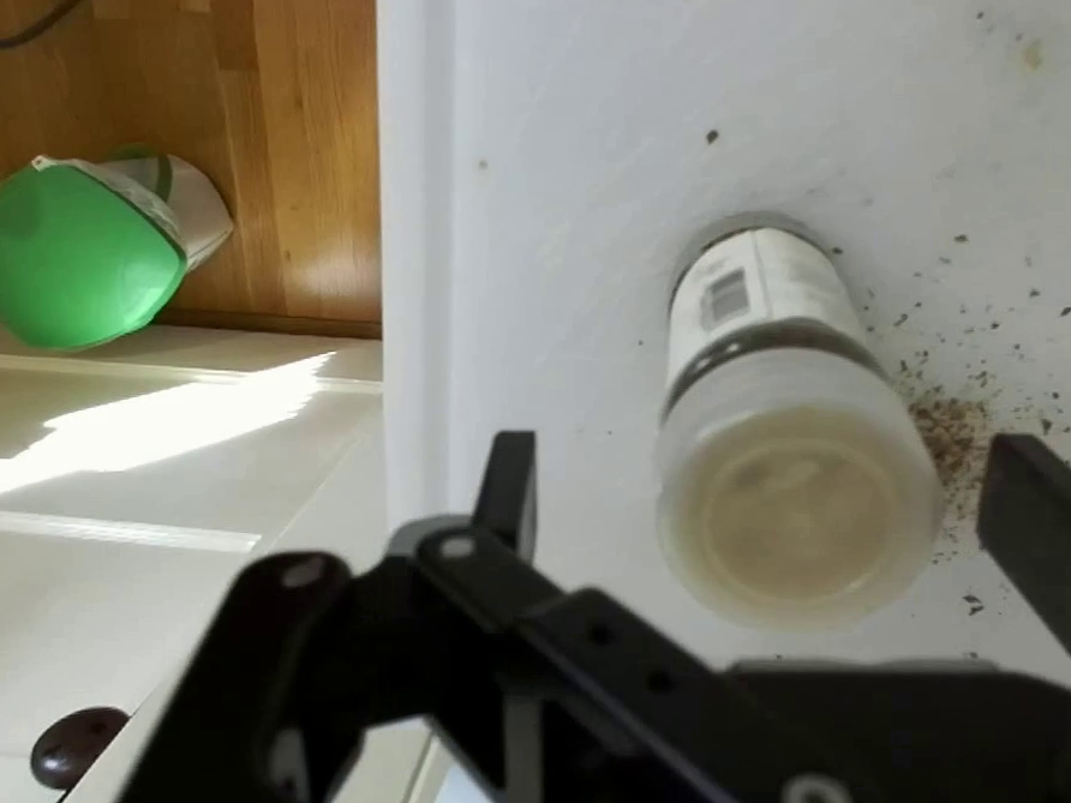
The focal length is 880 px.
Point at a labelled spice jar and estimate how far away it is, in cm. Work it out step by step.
Position in the image: (801, 490)
Opposite edges: (660, 484), (881, 373)
Size in the image = sqrt((881 - 660)**2 + (484 - 373)**2) = 247 px
Real size ~ 4.1 cm
Distance = focal length * real size / size in the image = 880 * 4.1 / 247 = 14.6 cm
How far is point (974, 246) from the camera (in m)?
0.226
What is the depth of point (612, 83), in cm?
22.3
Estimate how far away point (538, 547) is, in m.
0.283
